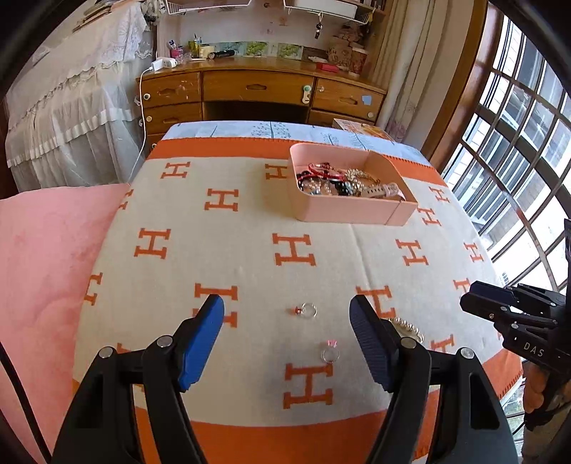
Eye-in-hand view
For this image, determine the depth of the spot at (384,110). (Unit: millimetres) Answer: 835 millimetres.
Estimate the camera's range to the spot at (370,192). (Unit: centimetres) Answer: 27 centimetres.
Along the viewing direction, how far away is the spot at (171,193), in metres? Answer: 0.29 metres.
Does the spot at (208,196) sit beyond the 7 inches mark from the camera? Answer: Yes.
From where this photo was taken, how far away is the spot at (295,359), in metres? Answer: 0.18 metres.
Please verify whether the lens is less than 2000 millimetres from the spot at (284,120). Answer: Yes.
